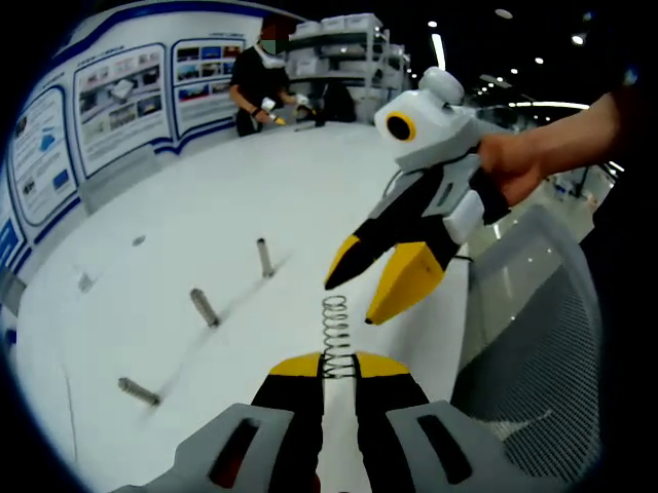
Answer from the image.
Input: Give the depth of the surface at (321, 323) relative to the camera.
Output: ~238 mm.
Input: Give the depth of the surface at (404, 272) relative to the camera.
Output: ~111 mm.
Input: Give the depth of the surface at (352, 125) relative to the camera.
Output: ~1414 mm.
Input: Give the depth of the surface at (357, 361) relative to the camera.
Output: ~99 mm.
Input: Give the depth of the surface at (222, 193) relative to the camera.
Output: ~490 mm.
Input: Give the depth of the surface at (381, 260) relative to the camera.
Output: ~319 mm.
